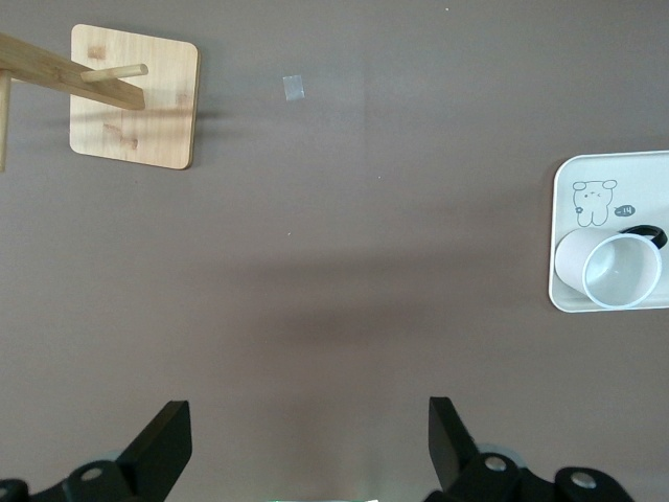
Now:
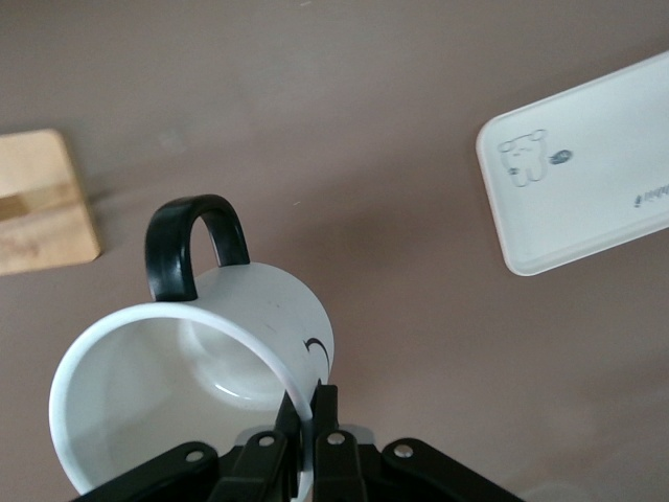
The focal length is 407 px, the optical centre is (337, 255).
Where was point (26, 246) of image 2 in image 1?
[129, 137]
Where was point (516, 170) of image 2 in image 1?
[583, 210]
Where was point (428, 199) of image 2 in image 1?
[496, 211]
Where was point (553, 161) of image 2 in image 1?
[617, 212]
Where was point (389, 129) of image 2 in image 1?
[482, 137]
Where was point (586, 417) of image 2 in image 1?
hidden
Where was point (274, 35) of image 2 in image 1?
[412, 26]
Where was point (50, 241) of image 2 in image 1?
[151, 139]
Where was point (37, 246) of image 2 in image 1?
[138, 140]
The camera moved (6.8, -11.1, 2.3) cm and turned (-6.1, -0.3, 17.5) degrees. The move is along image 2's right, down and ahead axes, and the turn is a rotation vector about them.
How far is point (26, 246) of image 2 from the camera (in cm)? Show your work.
In image 1: (129, 137)
Lens distortion: small
Corrected for the turn = (129, 137) rotated by (6.1, 0.3, -17.5) degrees = (93, 160)
Disparity in y = 160 - 246 = -86 px
Pixels from centre = 160 - 255 = -95 px
Depth = (focal length * move down - pixels from centre * move ahead) / disparity = (407 * (-11.1) - (-95) * 2.3) / (-86) = (-4517.7 - (-218.5)) / (-86) = -4299.2 / (-86) = 50.0 cm
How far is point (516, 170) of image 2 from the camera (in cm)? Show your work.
In image 1: (583, 210)
Lens distortion: small
Corrected for the turn = (583, 210) rotated by (6.1, 0.3, -17.5) degrees = (560, 91)
Disparity in y = 91 - 170 = -79 px
Pixels from centre = 91 - 255 = -164 px
Depth = (focal length * move down - pixels from centre * move ahead) / disparity = (407 * (-11.1) - (-164) * 2.3) / (-79) = (-4517.7 - (-377.2)) / (-79) = -4140.5 / (-79) = 52.4 cm
